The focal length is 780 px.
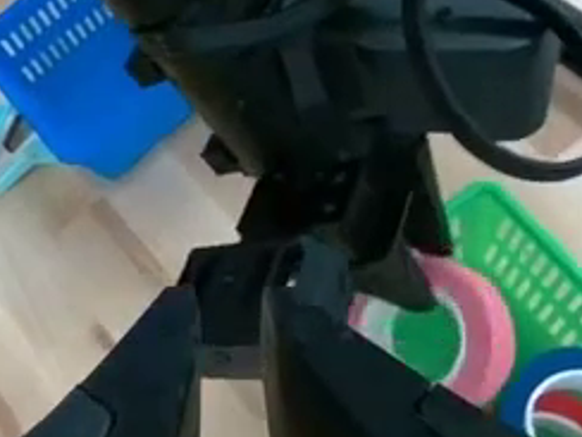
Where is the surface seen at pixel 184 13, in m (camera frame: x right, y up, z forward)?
(-0.028, 0.054, 0.203)

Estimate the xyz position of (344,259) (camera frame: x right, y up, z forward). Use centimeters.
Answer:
(1.3, -1.0, 20.7)

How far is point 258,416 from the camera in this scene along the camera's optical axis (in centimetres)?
38.0

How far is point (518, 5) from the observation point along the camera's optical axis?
209 mm

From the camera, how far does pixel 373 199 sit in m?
0.233

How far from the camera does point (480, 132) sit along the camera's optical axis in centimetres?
21.7

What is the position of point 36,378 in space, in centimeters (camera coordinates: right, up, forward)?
(-13.5, -8.5, 39.9)

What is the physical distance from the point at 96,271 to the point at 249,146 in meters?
0.219

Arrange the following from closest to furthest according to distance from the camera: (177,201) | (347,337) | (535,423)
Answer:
(347,337) < (535,423) < (177,201)

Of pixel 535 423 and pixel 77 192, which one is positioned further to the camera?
pixel 77 192

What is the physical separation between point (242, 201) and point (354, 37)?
0.228 m

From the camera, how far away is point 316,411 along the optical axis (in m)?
0.085

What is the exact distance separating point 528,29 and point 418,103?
0.034 meters

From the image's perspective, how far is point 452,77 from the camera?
210 mm

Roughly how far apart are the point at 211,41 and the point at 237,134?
0.103ft

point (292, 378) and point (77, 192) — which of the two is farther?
point (77, 192)

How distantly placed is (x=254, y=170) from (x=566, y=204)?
22.4cm

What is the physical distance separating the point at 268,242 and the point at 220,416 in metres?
0.192

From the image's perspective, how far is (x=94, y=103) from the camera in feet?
1.520

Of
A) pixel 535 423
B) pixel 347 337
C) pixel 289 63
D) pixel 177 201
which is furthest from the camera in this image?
pixel 177 201

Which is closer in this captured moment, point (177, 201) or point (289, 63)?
point (289, 63)

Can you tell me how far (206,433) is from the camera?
379 mm

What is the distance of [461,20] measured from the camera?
20.7 centimetres
